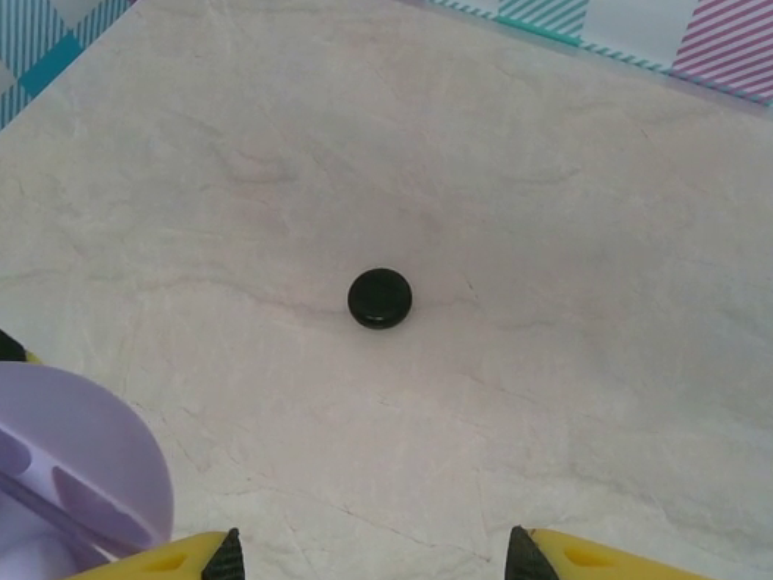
Test: the black round case near [380, 297] width greater than 3 centimetres?
yes
At what distance from the camera does the black round case near [380, 297] appear, in cm? Reply in plain English.
The camera is separated from the black round case near [380, 297] by 43.7 centimetres.
What is the direct line distance between the table near [606, 209] and the black round case near [380, 297], in cm? Reply in plain English.
The Euclidean distance from the table near [606, 209] to the black round case near [380, 297] measures 19.8 centimetres.
How far from the camera would you say the table near [606, 209] is, in cm? Reply in plain English.
The table near [606, 209] is at a depth of 46.1 centimetres.
